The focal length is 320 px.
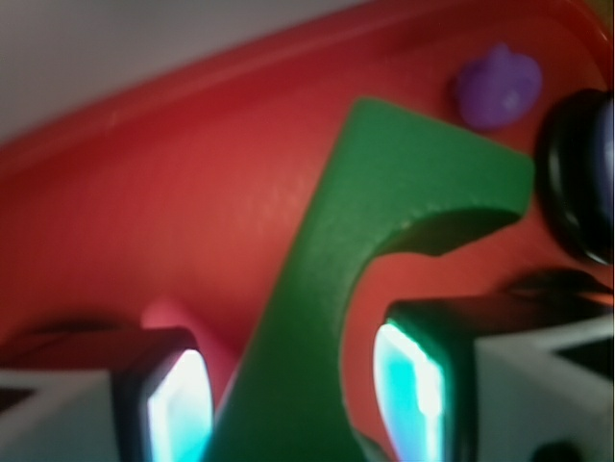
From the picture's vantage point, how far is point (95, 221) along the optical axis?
0.121m

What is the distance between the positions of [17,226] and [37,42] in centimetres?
7.5

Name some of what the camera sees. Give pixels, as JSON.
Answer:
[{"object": "green block", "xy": [385, 192]}]

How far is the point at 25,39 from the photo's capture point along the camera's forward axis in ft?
0.376

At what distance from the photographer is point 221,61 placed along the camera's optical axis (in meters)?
0.122

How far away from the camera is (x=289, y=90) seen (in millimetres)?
128

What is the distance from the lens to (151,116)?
4.69 inches

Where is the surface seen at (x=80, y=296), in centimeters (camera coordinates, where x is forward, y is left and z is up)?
(12.0, 8.3, -2.4)

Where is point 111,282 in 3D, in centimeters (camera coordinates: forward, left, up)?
(12.1, 7.1, -1.8)

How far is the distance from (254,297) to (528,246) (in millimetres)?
125

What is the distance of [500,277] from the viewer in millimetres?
137

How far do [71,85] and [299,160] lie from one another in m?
0.095

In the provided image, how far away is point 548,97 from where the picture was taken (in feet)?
0.458

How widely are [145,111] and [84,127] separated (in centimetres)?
2.5

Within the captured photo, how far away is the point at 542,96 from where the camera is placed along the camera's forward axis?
0.457 feet
